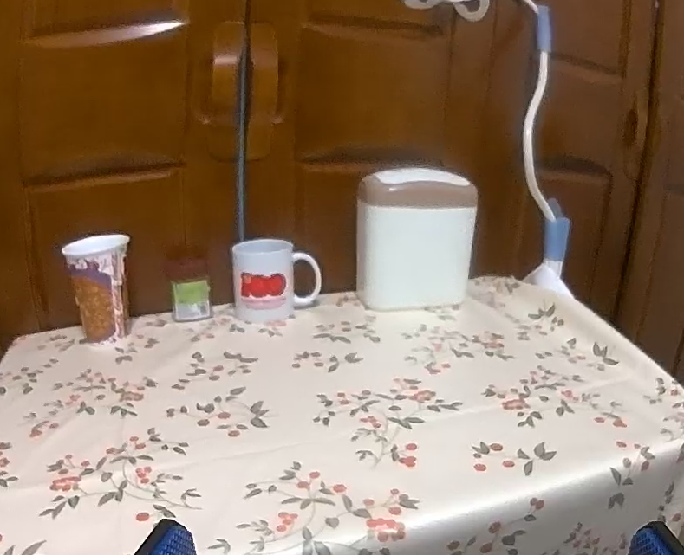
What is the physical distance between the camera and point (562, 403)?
1.651ft

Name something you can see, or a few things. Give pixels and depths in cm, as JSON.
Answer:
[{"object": "table", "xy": [331, 441], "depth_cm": 44.7}]

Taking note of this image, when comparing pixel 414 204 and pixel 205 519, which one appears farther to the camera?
pixel 414 204

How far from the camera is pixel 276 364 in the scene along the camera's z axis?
590 millimetres

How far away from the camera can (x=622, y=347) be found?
598 mm

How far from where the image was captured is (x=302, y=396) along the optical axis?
52.3cm

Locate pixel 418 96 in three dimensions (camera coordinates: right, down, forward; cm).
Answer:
(10.8, -28.2, 78.4)

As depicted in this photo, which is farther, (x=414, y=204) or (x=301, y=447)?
(x=414, y=204)

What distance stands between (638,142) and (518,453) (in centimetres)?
81.0

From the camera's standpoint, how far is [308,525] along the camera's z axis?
1.125ft

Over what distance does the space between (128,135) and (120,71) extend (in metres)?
0.092

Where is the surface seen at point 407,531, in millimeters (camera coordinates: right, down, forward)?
(44, 178, 343)

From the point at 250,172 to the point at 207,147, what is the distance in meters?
0.072

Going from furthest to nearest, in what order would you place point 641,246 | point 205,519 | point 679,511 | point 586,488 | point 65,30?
point 641,246 > point 65,30 > point 679,511 > point 586,488 > point 205,519

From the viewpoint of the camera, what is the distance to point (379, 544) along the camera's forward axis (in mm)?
337

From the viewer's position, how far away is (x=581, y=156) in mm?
918

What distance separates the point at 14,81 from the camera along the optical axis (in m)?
0.596

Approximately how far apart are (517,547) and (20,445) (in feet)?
1.541
